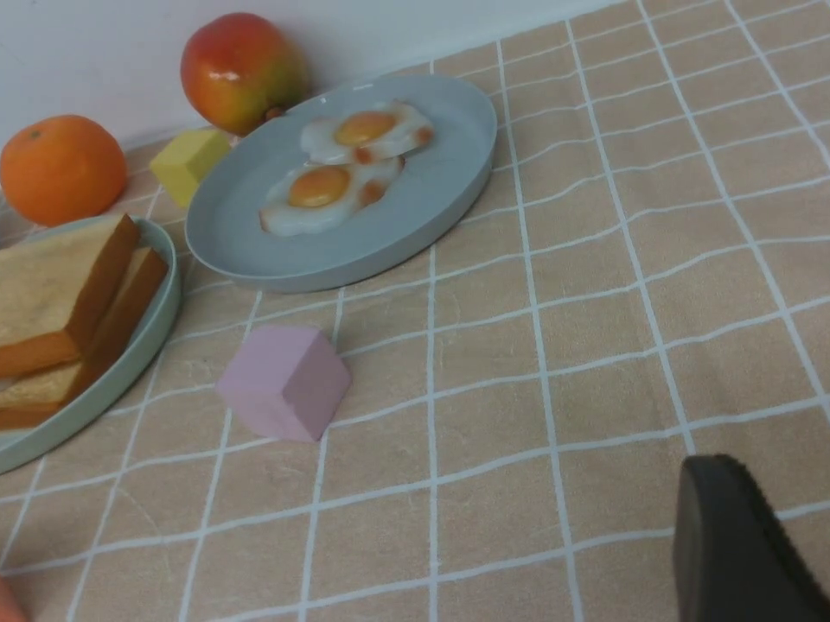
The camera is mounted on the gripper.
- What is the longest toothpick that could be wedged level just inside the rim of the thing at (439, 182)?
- 17.0 centimeters.
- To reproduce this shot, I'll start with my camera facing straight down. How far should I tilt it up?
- 51°.
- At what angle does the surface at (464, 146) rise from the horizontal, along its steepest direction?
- 11°.
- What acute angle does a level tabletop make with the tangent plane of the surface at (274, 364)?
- 1°.
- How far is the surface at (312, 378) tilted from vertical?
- 0°.
